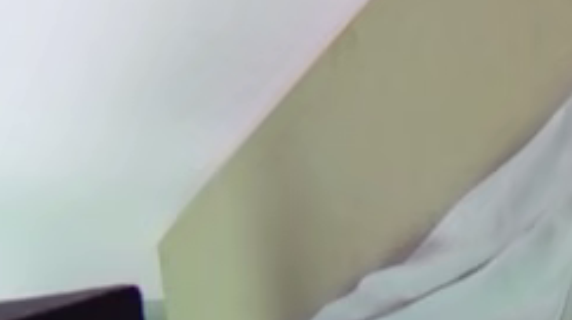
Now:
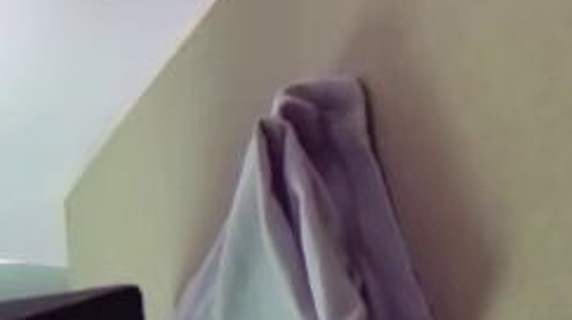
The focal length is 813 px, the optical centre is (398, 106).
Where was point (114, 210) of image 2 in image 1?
[202, 254]
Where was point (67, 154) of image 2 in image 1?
[151, 204]
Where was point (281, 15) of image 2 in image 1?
[360, 96]
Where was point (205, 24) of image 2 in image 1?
[284, 94]
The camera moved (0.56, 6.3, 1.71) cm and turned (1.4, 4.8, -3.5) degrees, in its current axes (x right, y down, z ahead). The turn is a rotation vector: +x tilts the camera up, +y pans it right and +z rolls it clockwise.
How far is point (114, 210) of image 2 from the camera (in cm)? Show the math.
Same point in image 1: (202, 254)
Lens distortion: too large to triangulate
Estimated depth ≈ 80.1 cm
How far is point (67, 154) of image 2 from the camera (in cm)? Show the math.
Same point in image 1: (151, 204)
Lens distortion: too large to triangulate
Estimated depth ≈ 88.1 cm
